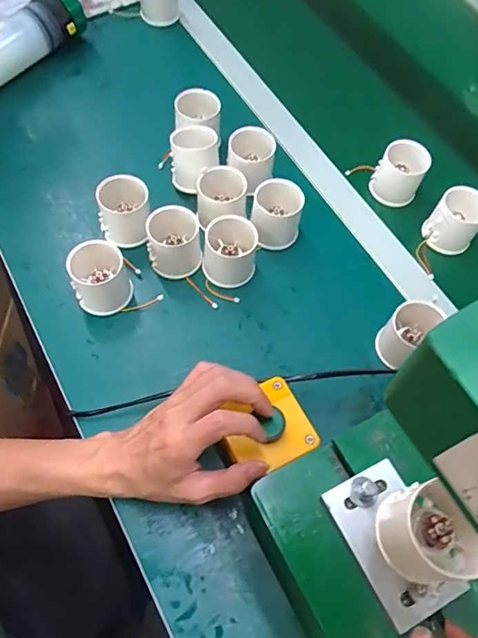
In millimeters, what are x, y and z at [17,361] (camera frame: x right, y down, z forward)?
(-277, 54, 608)

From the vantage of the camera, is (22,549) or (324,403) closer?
(324,403)

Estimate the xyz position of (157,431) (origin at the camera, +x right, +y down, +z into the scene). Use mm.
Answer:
(-61, 84, 358)

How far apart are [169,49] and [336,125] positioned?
2.202ft

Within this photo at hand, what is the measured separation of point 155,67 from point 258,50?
34.4 centimetres

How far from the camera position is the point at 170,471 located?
1.150 ft

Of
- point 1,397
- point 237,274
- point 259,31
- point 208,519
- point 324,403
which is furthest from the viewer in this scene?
point 259,31

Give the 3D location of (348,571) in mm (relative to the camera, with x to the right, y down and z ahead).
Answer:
(77, 178, 333)

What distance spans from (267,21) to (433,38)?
18.52 inches

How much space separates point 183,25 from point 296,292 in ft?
1.40

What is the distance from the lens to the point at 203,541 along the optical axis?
1.288 feet

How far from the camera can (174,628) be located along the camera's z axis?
1.181 feet

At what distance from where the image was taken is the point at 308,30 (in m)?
1.03

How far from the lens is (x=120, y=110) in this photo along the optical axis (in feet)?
2.62

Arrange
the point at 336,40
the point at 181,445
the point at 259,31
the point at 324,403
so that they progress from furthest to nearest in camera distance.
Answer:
the point at 336,40 → the point at 259,31 → the point at 324,403 → the point at 181,445

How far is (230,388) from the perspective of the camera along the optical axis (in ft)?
1.14

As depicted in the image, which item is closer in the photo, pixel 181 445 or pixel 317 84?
pixel 181 445

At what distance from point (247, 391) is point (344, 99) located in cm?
109.3

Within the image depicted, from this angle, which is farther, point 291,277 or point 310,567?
point 291,277

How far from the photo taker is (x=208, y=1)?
78.2 cm

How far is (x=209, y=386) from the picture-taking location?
1.157ft

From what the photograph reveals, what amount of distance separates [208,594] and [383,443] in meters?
0.18

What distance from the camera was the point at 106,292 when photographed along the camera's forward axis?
489 mm
